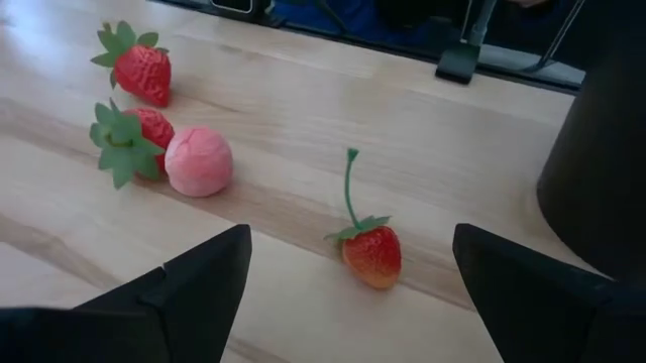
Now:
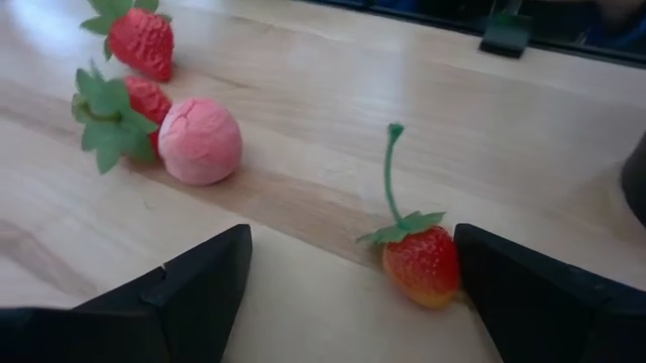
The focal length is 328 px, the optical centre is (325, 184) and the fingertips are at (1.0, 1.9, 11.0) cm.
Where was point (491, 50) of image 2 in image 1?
[444, 77]
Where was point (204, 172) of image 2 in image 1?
[202, 187]
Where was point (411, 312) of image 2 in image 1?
[365, 292]
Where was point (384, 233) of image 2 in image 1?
[344, 232]
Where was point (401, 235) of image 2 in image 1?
[355, 233]
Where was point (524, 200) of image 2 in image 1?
[460, 205]
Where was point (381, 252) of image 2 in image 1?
[341, 247]
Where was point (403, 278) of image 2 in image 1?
[357, 266]
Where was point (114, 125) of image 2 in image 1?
[127, 149]
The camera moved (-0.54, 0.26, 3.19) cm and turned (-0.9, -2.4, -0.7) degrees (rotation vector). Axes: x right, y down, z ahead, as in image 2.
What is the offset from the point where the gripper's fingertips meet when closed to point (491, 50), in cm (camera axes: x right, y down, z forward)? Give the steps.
Same point in image 1: (444, 77)
Lens distortion: small
Without the rotation = (444, 77) rotated by (0.9, 2.4, 0.7) degrees = (462, 71)
Shift in x = 462 - 491 = -29 px
Pixels from centre = 462 - 325 = 137 px
Depth = (focal length * move right - pixels from centre * move ahead) / shift = (328 * (-0.54) - 137 * 3.19) / (-29) = (-177.12 - 437.03) / (-29) = -614.15 / (-29) = 21.2 cm
Right of the camera ≈ 10.8 cm
Down from the camera ≈ -8.8 cm
Offset = (right, down, depth) - fingertips = (10.8, -8.8, 21.2) - (1.0, 1.9, 11.0) = (9.8, -10.7, 10.2) cm
Between the fingers? no
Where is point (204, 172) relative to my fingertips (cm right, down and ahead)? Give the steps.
Same point in image 1: (202, 187)
Lens distortion: small
Without the rotation = (202, 187) rotated by (0.9, 2.4, 0.7) degrees = (217, 180)
Shift in x = 217 - 204 = 13 px
Pixels from centre = 217 - 325 = -108 px
Depth = (focal length * move right - pixels from centre * move ahead) / shift = (328 * (-0.54) - (-108) * 3.19) / 13 = (-177.12 - (-344.52)) / 13 = 167.4 / 13 = 12.9 cm
Right of the camera = (x - centre x) * depth / focal length = (204 - 325) * 12.9 / 328 = -4.8 cm
Down from the camera = (y - centre y) * depth / focal length = (172 - 184) * 12.9 / 328 = -0.5 cm
Offset = (right, down, depth) - fingertips = (-4.8, -0.5, 12.9) - (1.0, 1.9, 11.0) = (-5.8, -2.4, 1.9) cm
Between the fingers? no
